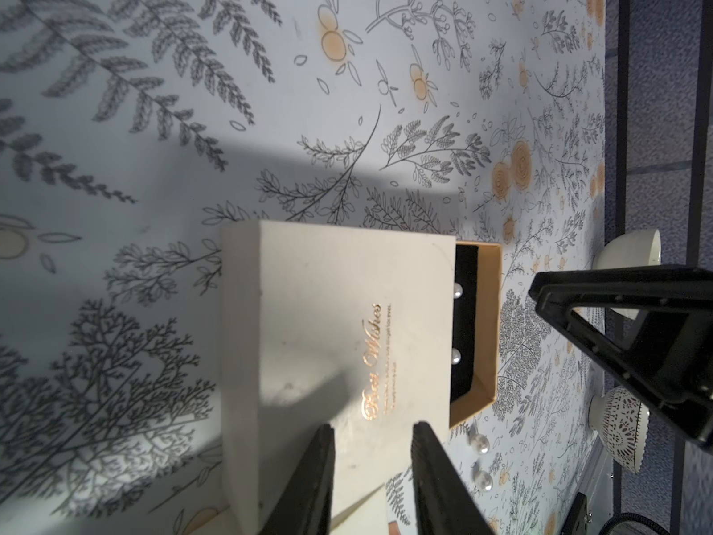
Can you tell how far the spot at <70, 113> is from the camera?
82 millimeters
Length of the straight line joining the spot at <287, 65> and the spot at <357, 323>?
97 millimeters
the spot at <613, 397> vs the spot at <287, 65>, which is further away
The spot at <613, 397>
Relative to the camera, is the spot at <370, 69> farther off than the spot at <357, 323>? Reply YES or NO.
YES
